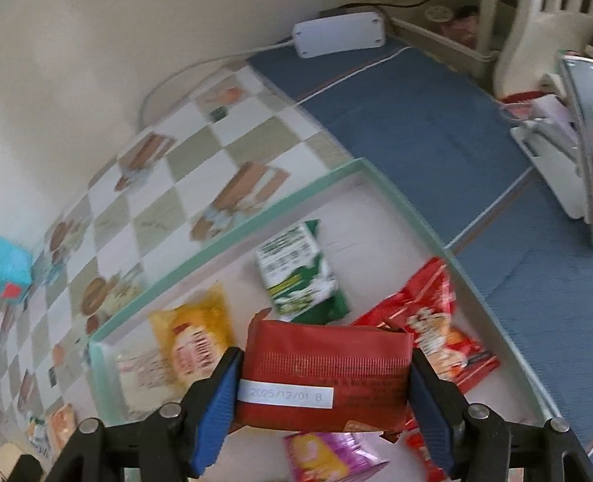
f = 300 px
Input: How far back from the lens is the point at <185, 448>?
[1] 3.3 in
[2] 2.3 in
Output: [2] 2.3 in
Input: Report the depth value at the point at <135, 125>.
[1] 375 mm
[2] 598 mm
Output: [1] 375 mm
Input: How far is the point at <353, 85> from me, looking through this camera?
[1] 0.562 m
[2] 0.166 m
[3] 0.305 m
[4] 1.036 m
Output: [3] 0.305 m
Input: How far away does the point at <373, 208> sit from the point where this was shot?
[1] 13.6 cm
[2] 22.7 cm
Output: [2] 22.7 cm
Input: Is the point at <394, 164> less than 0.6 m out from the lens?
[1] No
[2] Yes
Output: [2] Yes
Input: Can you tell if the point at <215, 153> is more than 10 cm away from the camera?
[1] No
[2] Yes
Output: [2] Yes
